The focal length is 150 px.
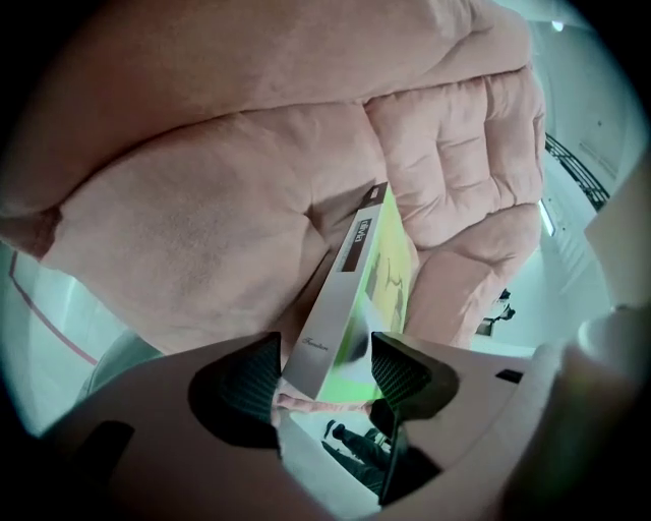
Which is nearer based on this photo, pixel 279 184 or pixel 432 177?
pixel 279 184

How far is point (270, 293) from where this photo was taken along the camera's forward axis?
0.095 meters

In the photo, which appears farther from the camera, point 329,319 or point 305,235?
point 305,235

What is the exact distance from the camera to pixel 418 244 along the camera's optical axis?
0.332 m

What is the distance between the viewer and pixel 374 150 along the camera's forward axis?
0.614 feet

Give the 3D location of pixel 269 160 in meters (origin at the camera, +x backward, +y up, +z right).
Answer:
(-0.084, 0.062, -0.037)

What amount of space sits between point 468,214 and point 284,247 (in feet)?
1.381

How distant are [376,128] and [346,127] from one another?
0.100 metres

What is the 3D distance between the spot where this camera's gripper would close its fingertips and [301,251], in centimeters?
6.5

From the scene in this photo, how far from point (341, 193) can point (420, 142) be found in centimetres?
20.5

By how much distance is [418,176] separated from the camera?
0.248 meters

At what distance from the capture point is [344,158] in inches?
5.68

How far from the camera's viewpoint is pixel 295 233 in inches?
4.28

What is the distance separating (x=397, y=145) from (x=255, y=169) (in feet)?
0.804

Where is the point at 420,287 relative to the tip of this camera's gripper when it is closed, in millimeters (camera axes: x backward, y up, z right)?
(-186, -9, 189)

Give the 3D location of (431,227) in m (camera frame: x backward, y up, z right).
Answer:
(-0.303, 0.069, 0.233)

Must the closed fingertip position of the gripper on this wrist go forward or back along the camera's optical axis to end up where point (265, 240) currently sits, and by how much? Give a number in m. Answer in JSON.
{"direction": "back", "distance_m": 0.021}

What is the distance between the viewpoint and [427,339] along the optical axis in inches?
8.98

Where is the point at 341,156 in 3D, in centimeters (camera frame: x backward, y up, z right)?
(-14.0, 10.4, 1.4)

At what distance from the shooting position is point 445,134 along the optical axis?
201 millimetres

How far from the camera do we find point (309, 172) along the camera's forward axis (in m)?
0.115

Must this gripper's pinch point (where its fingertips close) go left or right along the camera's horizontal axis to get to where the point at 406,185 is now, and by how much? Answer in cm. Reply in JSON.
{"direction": "right", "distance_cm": 14.2}

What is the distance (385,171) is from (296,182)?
0.630 ft

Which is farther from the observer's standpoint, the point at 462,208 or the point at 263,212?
the point at 462,208

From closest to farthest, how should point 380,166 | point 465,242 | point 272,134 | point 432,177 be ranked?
point 272,134
point 380,166
point 432,177
point 465,242

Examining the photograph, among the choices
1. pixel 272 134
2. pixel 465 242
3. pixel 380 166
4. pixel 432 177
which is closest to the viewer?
pixel 272 134

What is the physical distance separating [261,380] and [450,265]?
401 millimetres
